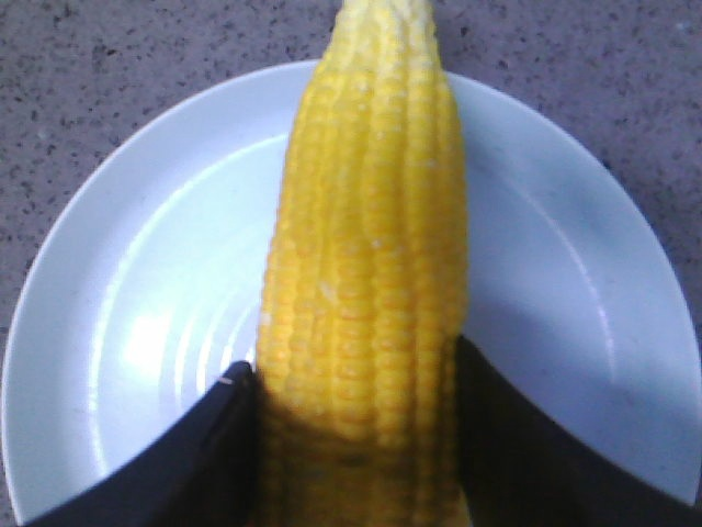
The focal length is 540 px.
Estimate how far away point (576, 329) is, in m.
0.154
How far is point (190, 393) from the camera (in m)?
0.162
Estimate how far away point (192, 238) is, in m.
0.166
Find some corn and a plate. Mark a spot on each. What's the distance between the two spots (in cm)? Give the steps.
Corn: at (369, 298), depth ≈ 10.3 cm
Plate: at (132, 328), depth ≈ 16.5 cm
Offset across the image ≈ 7.1 cm
Depth offset = 16.5 - 10.3 = 6.2 cm
Total distance = sqrt(offset across the image^2 + depth offset^2) = sqrt(7.1^2 + 6.2^2) = 9.4 cm
